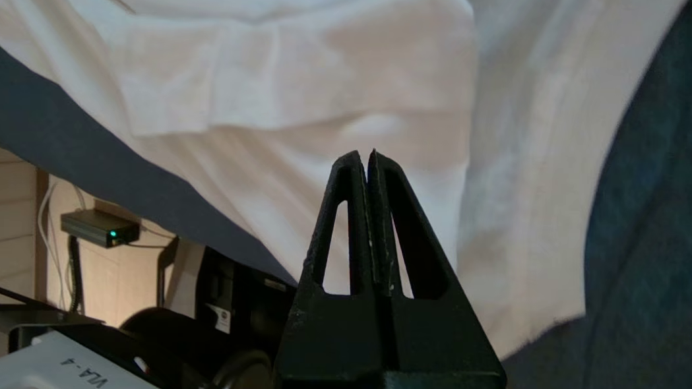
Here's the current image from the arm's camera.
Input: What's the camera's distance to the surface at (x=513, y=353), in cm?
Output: Estimated at 20.6 cm.
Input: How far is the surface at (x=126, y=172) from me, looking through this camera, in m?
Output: Its depth is about 0.334 m.
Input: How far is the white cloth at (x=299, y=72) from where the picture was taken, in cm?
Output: Estimated at 20.0 cm.
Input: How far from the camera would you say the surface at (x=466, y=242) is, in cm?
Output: Looks like 18.6 cm.
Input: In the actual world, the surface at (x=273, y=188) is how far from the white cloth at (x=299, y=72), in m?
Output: approx 0.063 m
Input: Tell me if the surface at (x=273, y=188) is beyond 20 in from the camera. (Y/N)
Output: N
